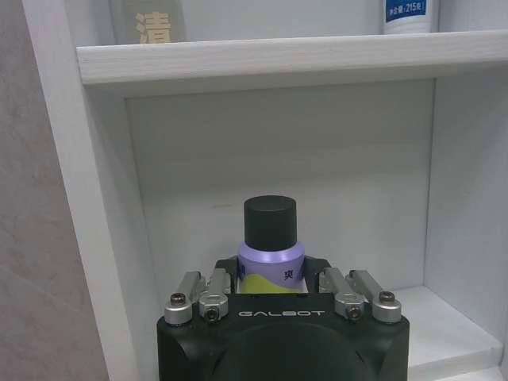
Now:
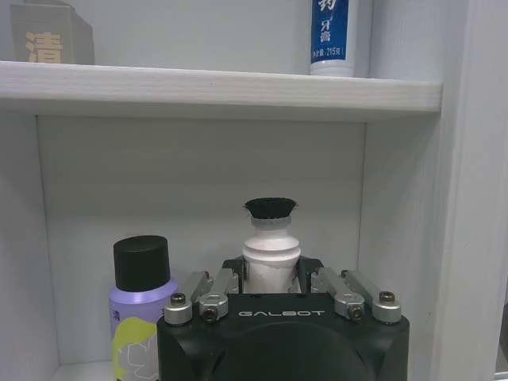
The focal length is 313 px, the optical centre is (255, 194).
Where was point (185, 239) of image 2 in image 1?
hidden
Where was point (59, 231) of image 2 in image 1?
[158, 206]
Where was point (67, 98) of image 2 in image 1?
[203, 73]
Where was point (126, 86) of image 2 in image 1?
[255, 58]
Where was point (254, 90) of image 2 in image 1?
[367, 51]
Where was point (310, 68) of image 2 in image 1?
[384, 27]
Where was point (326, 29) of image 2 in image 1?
out of view
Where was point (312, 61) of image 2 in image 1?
[388, 19]
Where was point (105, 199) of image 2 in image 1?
[197, 172]
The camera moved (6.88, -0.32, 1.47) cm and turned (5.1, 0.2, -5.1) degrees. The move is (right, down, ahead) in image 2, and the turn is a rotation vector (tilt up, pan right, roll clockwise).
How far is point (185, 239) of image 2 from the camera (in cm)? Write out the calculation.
In image 1: hidden, so can't triangulate
Depth ≈ 25.6 cm
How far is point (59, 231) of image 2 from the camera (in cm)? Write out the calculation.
In image 1: (158, 206)
Lens distortion: small
Corrected for the turn = (158, 206) rotated by (-5.1, -0.2, 5.1) degrees = (154, 225)
Parallax in x = 154 − 59 = 95 px
Pixels from centre = 154 − 255 = -101 px
Depth = (focal length × move right − pixels from centre × move ahead) ÷ parallax = (313 × 6.88 − (-101) × 1.47) ÷ 95 = (2153.44 − (-148.47)) ÷ 95 = 2301.91 ÷ 95 = 24.2 cm
